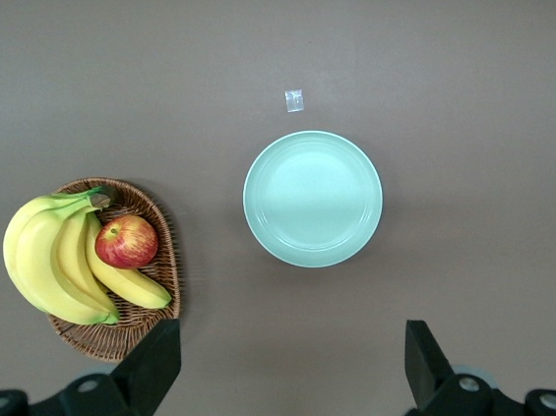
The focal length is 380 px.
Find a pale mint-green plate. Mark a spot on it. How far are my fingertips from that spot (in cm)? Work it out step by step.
Where the fingertips would meet: pixel (294, 328), depth ~ 16.4 cm
Pale mint-green plate: pixel (313, 199), depth ~ 56.1 cm
Forward = object depth - fingertip depth = 56.1 - 16.4 = 39.7 cm
Right of the fingertips ~ 0.4 cm
Down from the fingertips ~ -4.0 cm
Distance = sqrt(forward**2 + right**2 + down**2) = sqrt(39.7**2 + 0.4**2 + (-4.0)**2) = 39.9 cm
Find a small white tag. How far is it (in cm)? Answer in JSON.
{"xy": [293, 100], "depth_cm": 54.9}
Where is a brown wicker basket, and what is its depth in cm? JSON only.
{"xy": [123, 336], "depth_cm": 58.4}
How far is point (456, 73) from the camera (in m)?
0.539
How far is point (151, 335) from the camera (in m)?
0.133
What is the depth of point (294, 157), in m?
0.553
